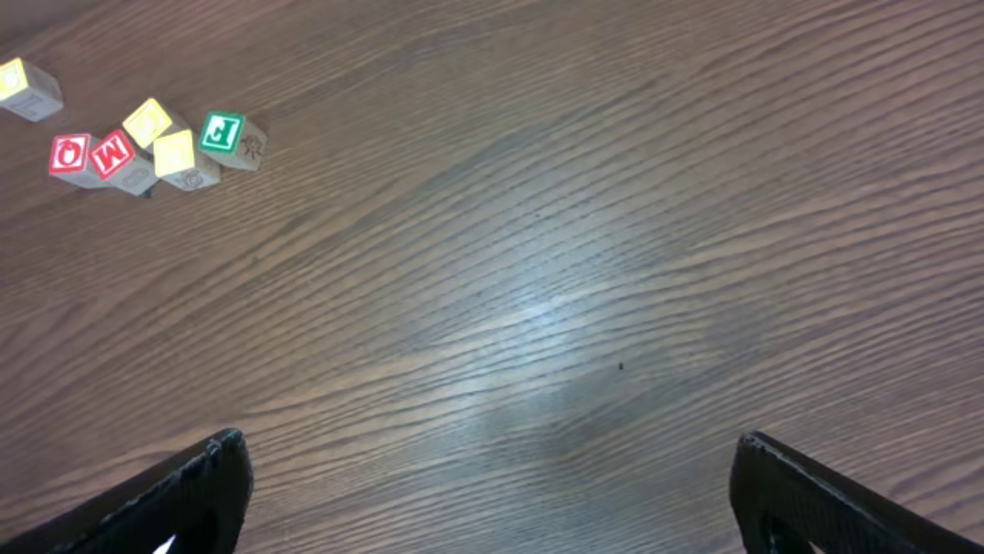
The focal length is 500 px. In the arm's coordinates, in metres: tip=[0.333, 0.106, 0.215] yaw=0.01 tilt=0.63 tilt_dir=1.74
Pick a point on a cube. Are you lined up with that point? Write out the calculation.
Cube: at (234, 139)
Spot straight below the gripper: (528, 398)
Gap right in the picture ~ -0.203 m
Gap up in the picture ~ 0.173 m
Picture right, in the arm's axes = (cos(yaw), sin(yaw)) = (cos(0.01), sin(0.01)) = (1.000, 0.010)
Picture up, in the arm's axes = (-sin(yaw), cos(yaw)) = (-0.010, 1.000)
Move = gap right * picture right + gap up * picture up = -0.203 * (1.000, 0.010) + 0.173 * (-0.010, 1.000) = (-0.205, 0.171) m
New position = tip + move = (0.333, 0.106) + (-0.205, 0.171) = (0.128, 0.277) m
Length of the move = sqrt((-0.205)**2 + 0.171**2) = 0.267 m
Lined up (within 0.02 m)? 0.267 >= 0.02, so no
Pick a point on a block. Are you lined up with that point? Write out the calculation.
Block: at (186, 168)
Spot straight below the gripper: (528, 398)
Gap right in the picture ~ -0.238 m
Gap up in the picture ~ 0.153 m
Picture right, in the arm's axes = (cos(yaw), sin(yaw)) = (cos(0.01), sin(0.01)) = (1.000, 0.010)
Picture up, in the arm's axes = (-sin(yaw), cos(yaw)) = (-0.010, 1.000)
Move = gap right * picture right + gap up * picture up = -0.238 * (1.000, 0.010) + 0.153 * (-0.010, 1.000) = (-0.240, 0.151) m
New position = tip + move = (0.333, 0.106) + (-0.240, 0.151) = (0.093, 0.257) m
Length of the move = sqrt((-0.240)**2 + 0.151**2) = 0.284 m
Lined up (within 0.02 m)? 0.284 >= 0.02, so no
